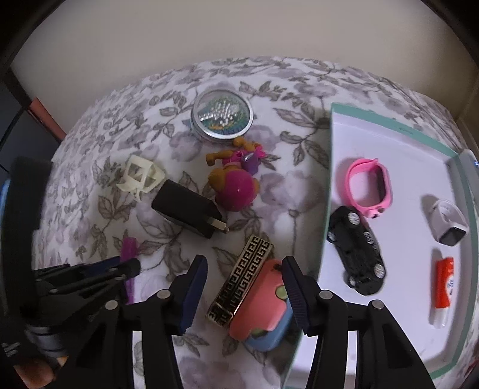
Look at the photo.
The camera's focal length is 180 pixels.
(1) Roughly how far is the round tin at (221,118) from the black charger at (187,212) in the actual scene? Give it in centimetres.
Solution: Roughly 11.2 centimetres.
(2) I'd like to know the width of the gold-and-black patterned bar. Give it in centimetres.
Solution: Maybe 1.9 centimetres.
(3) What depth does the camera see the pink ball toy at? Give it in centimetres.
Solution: Close to 14.7 centimetres.
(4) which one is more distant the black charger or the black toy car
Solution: It's the black charger.
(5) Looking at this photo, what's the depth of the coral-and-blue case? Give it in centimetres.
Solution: Depth: 12.0 centimetres.
